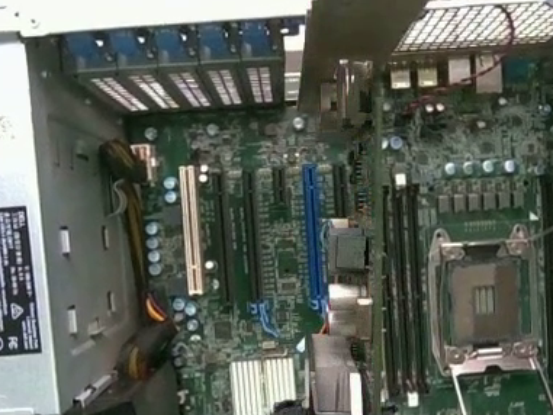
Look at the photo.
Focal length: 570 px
So how far is pixel 510,269 from the gpu at 340,411?
A) 0.568 m
B) 0.304 m
Answer: B)
Estimate the distance between the camera and pixel 533,66.
A) 0.790 m
B) 0.388 m
Answer: B)
Estimate the camera's range to pixel 145,208.
A) 0.394 m
B) 0.239 m
Answer: A)
Length of the straight line joining pixel 67,212 and the CPU socket at 479,303?
A) 0.271 m
B) 0.131 m
Answer: A)
